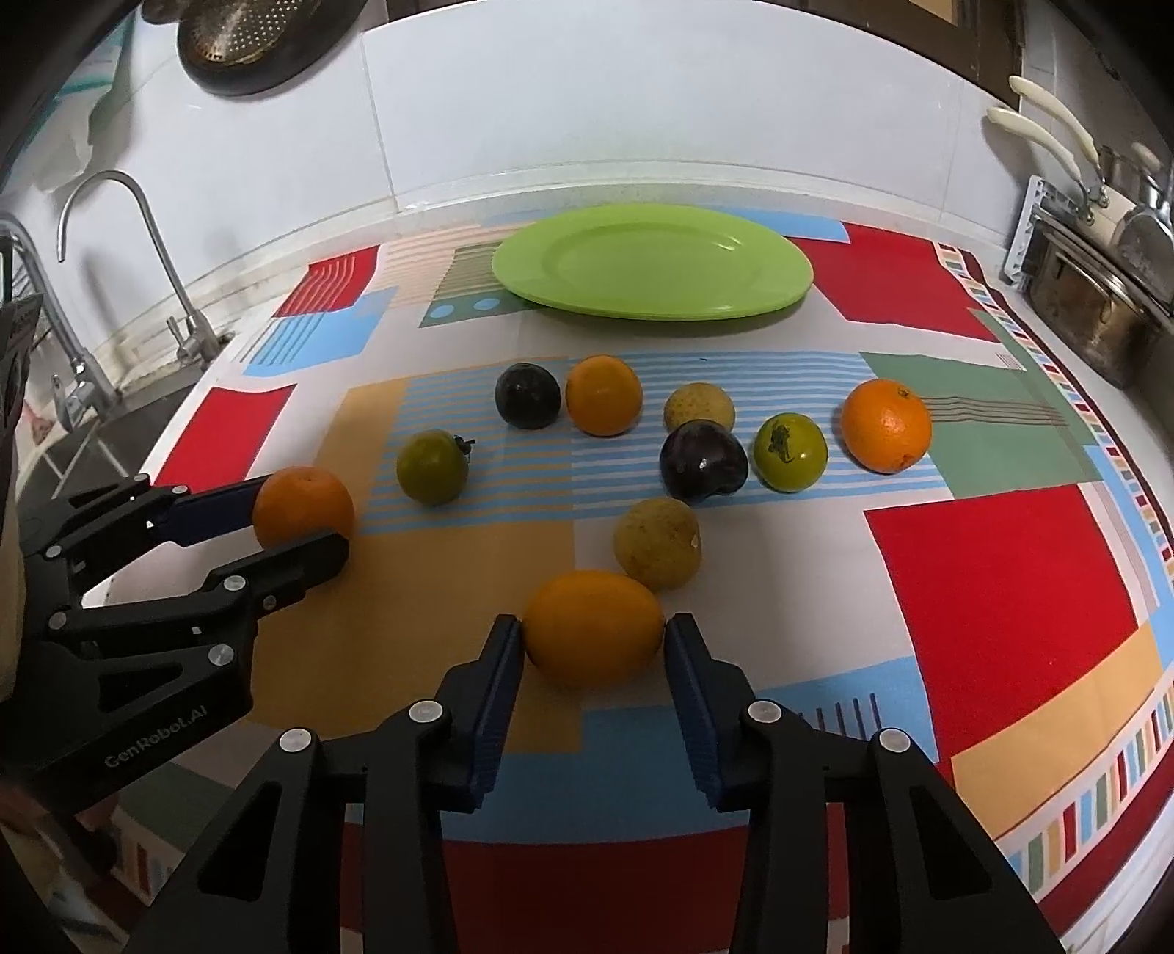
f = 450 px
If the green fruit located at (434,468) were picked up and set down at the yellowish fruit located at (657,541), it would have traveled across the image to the right.
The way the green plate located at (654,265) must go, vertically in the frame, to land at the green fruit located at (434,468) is down.
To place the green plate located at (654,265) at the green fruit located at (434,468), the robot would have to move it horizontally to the left in the image.
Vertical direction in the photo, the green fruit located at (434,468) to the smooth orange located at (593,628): down.
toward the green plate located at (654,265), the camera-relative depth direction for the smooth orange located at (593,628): farther
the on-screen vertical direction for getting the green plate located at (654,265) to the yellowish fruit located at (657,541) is down
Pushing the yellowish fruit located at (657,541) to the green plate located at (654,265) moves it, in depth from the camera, farther
